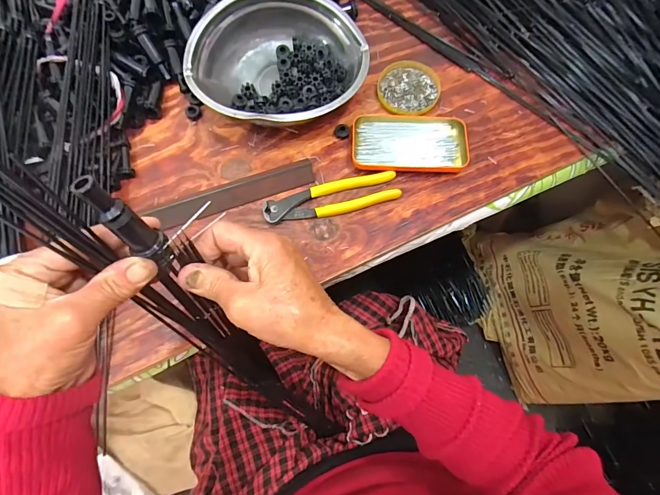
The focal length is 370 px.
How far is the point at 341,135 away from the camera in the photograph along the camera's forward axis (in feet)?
1.590

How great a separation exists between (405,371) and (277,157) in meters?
0.322

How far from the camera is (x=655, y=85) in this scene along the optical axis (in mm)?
478

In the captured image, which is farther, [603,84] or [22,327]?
[603,84]

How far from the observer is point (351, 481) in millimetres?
409

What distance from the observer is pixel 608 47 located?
1.599 feet

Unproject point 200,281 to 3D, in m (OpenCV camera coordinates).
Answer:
(-0.094, 0.025, 0.272)

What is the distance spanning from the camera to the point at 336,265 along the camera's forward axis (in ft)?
1.421

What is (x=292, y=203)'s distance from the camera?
17.49 inches

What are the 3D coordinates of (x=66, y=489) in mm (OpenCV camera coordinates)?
(-171, 158, 246)

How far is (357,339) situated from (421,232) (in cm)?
22.3

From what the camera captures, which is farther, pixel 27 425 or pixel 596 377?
pixel 596 377

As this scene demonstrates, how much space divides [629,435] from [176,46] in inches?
54.76

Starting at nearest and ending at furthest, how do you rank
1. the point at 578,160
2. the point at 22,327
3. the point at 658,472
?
the point at 22,327, the point at 578,160, the point at 658,472

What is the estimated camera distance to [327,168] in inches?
18.69

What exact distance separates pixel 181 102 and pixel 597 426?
1.316 meters

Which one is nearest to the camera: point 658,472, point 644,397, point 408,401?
point 408,401

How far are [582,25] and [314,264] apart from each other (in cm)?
49.0

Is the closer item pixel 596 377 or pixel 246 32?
pixel 246 32

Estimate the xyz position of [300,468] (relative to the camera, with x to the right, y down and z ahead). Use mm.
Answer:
(-37, 287, 480)

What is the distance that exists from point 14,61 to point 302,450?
0.621 meters

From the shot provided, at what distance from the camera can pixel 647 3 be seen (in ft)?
1.583

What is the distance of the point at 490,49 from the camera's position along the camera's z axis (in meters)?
0.527
